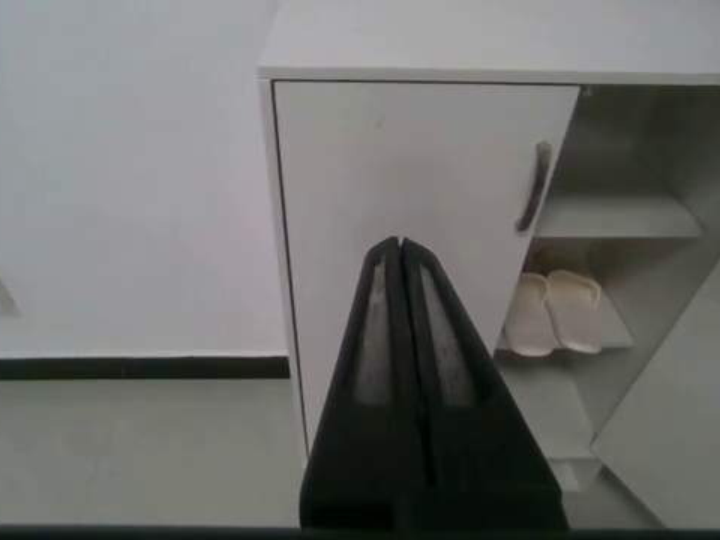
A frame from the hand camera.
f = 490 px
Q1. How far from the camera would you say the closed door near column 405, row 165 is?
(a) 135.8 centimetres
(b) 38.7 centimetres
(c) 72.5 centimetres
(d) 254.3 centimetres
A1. b

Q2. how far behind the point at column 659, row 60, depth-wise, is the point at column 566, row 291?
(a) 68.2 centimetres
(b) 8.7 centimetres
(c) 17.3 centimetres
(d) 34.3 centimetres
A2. d

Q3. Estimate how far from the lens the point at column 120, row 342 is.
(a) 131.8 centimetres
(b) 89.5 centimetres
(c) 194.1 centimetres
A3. b

